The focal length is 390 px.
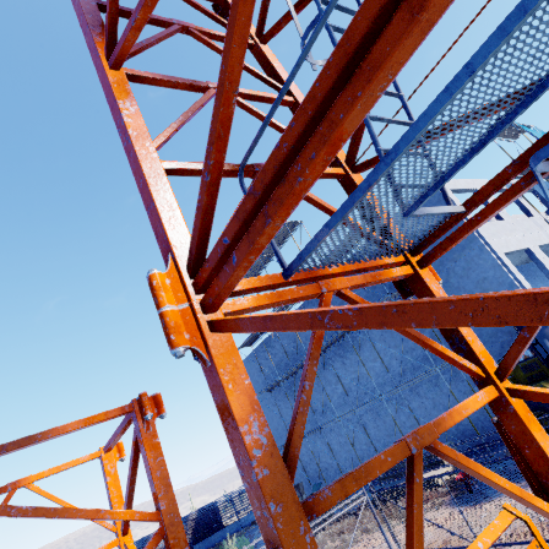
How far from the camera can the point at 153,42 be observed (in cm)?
404

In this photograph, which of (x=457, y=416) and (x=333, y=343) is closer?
(x=457, y=416)

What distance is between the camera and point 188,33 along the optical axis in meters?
4.61

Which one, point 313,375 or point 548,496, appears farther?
point 548,496

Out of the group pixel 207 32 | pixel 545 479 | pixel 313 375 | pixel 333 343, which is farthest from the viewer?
pixel 333 343

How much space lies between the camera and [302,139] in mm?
1576

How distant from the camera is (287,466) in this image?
222 centimetres

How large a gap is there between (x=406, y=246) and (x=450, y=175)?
138cm

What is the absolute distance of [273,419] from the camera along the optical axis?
3412 centimetres

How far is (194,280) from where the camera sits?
2.45 metres

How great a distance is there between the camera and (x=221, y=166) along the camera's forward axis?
217cm

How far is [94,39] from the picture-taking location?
11.3 ft

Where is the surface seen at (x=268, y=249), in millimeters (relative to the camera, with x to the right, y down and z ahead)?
(-468, -1957, 28976)

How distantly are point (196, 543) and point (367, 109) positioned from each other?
3697 cm

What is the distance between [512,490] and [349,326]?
7.64 feet

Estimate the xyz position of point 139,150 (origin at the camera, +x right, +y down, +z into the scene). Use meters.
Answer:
(-1.06, -0.97, 2.92)

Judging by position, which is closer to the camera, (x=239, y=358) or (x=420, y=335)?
(x=239, y=358)

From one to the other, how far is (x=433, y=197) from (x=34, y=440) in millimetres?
20131

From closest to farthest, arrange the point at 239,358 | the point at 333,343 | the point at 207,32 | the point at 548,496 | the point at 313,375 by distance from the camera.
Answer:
the point at 239,358
the point at 313,375
the point at 548,496
the point at 207,32
the point at 333,343

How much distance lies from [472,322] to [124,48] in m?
3.29

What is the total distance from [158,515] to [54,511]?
38.8 inches

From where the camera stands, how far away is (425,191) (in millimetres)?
2764

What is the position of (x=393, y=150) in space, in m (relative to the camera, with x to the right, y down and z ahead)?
(0.64, -0.67, 2.08)
